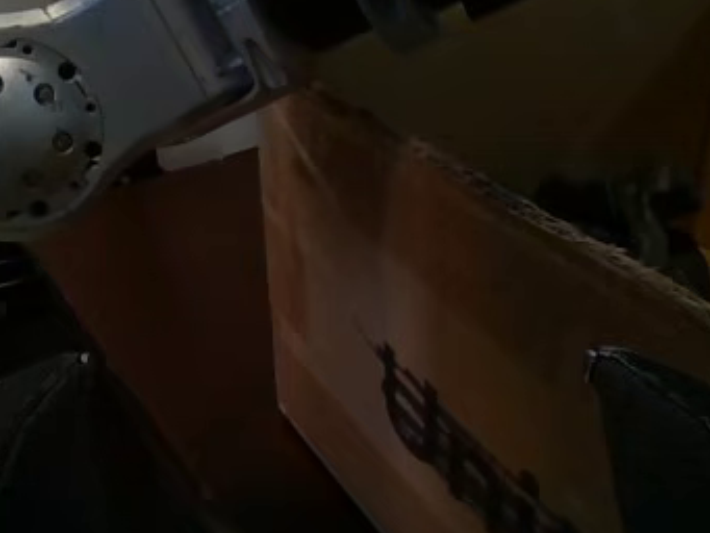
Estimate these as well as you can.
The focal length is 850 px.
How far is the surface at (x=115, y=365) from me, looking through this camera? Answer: roughly 448 millimetres
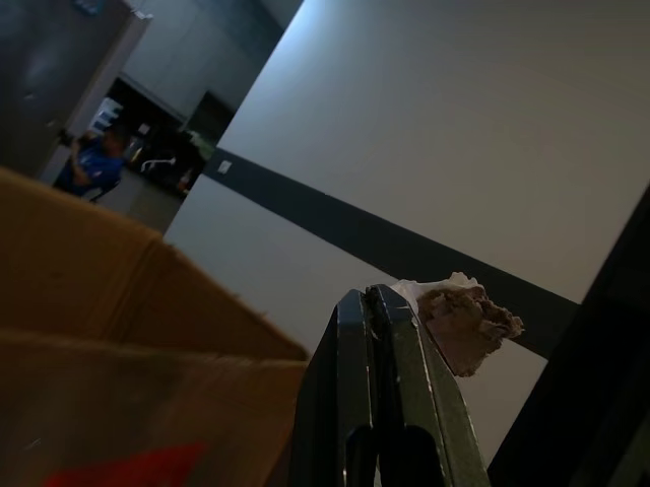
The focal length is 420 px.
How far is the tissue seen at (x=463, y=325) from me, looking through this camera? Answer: roughly 115 millimetres
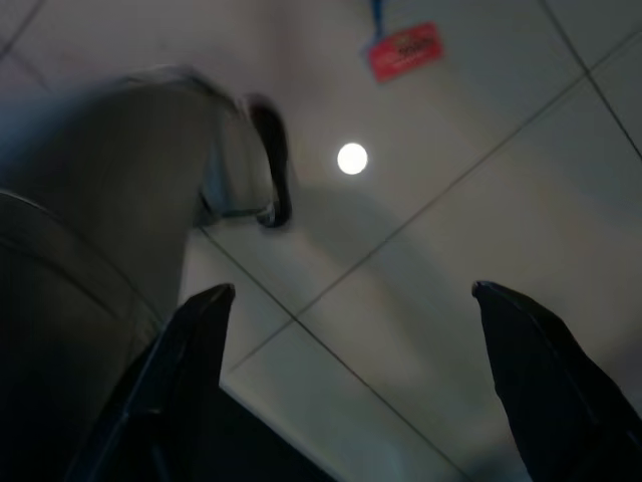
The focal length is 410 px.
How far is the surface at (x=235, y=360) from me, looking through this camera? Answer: roughly 721 millimetres
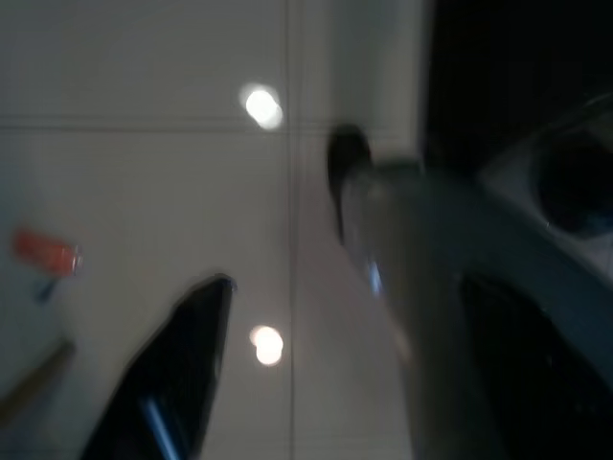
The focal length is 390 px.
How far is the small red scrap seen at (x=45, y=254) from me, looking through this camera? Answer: roughly 644 millimetres
